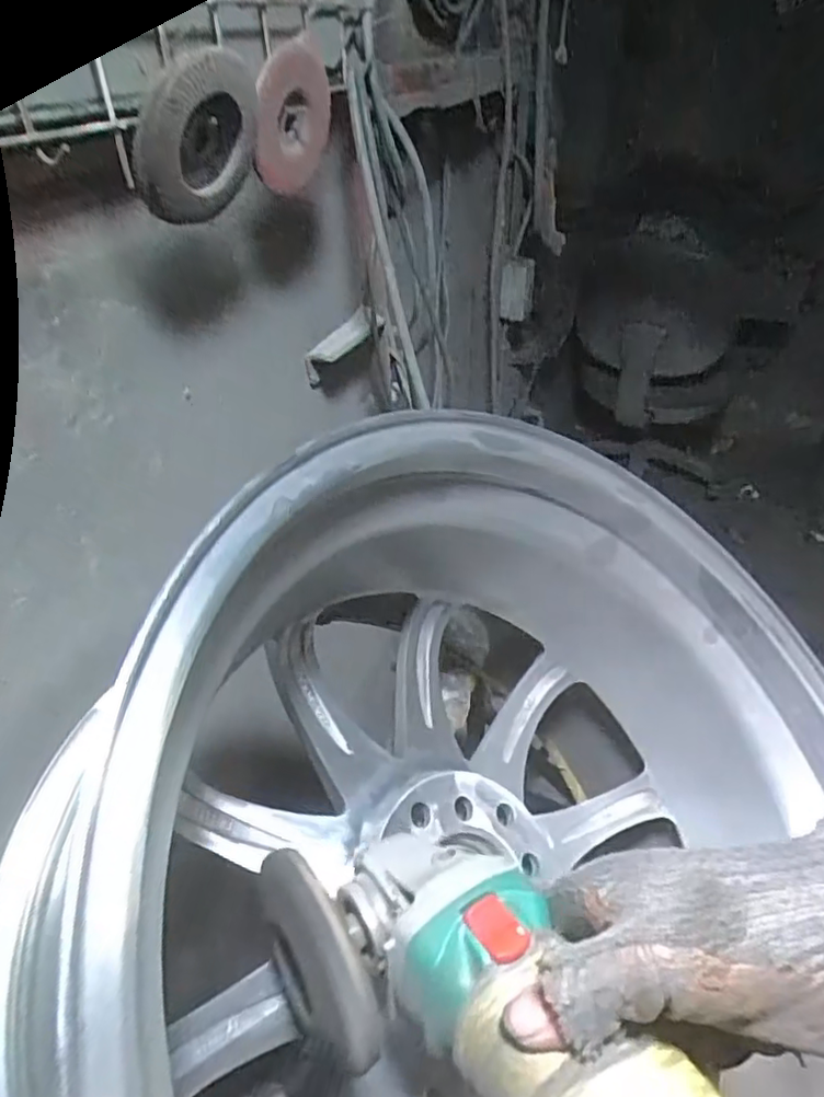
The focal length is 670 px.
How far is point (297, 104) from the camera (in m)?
0.503
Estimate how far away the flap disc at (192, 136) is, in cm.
42.4
